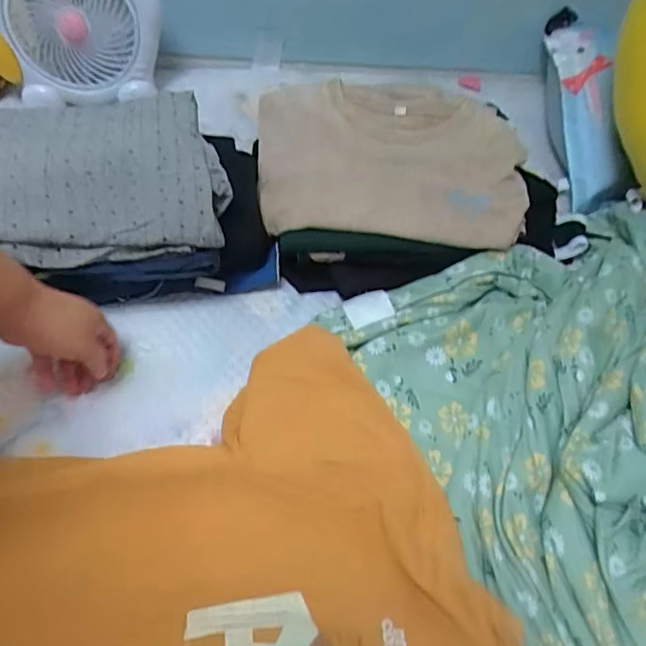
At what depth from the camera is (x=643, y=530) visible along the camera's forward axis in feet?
1.73

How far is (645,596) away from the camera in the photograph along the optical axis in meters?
0.49

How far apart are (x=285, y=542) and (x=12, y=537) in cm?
25.3

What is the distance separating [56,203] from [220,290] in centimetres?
22.1

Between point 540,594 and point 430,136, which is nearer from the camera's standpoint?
point 540,594

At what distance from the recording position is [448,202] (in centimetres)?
71.1

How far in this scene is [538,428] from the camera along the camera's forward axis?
1.930 ft

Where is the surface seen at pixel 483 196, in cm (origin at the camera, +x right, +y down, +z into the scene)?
(21.3, -16.8, 71.8)

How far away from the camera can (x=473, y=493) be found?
1.834 feet

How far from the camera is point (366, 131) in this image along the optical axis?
760 millimetres

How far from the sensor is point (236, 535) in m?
0.51

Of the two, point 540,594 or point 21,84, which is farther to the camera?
point 21,84

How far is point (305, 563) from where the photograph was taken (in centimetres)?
50.3

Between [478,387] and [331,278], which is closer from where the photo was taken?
[478,387]

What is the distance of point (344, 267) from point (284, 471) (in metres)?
0.30

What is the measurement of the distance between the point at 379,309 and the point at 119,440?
350 millimetres

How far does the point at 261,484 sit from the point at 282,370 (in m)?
0.13

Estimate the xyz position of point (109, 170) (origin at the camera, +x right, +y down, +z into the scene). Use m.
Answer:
(-0.239, -0.171, 0.605)

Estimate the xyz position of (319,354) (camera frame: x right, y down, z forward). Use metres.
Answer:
(-0.004, 0.037, 0.639)

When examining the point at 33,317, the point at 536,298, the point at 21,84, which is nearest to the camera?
the point at 33,317

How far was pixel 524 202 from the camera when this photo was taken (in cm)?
76.2

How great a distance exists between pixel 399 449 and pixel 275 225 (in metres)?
0.34

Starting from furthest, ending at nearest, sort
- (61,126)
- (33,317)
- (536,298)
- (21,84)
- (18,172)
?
(21,84) > (536,298) > (61,126) > (18,172) > (33,317)
